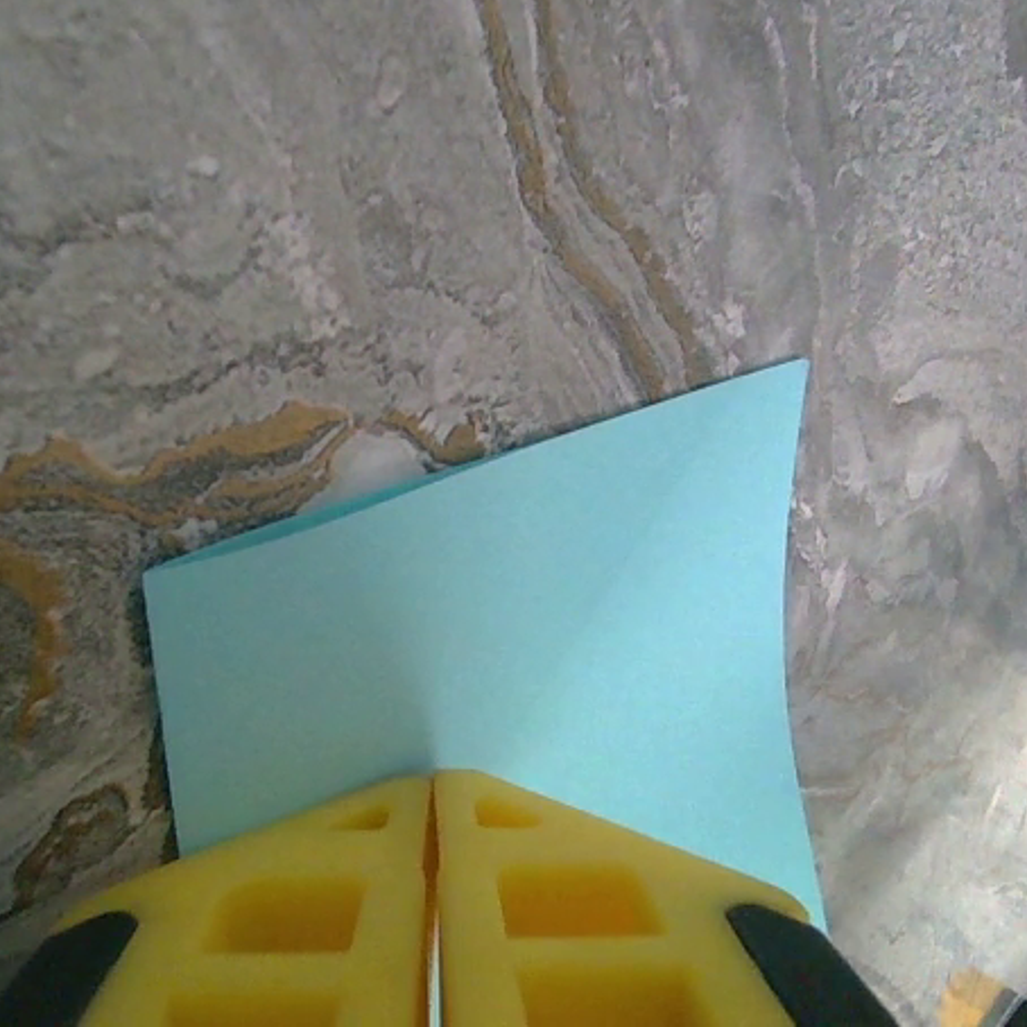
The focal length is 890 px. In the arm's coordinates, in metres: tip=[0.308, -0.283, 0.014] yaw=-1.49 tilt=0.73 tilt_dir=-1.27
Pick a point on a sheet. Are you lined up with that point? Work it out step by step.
Sheet: pixel (534, 623)
Spot straight below the gripper: (418, 817)
Gap right in the image ≈ 0.016 m
Gap up in the image ≈ 0.017 m
Image right, in the arm's axes = (cos(yaw), sin(yaw)) = (cos(-1.49), sin(-1.49)) = (0.081, -0.997)
Image up, in the arm's axes = (-sin(yaw), cos(yaw)) = (0.997, 0.081)
Move = gap right × image right + gap up × image up = 0.016 × (0.081, -0.997) + 0.017 × (0.997, 0.081) = (0.018, -0.015) m
Target = tip + move = (0.308, -0.283) + (0.018, -0.015) = (0.326, -0.298) m
Length of the move = √(0.018² + (-0.015)²) = 0.023 m
Lined up (within 0.02 m)? 0.023 ≥ 0.02, so no
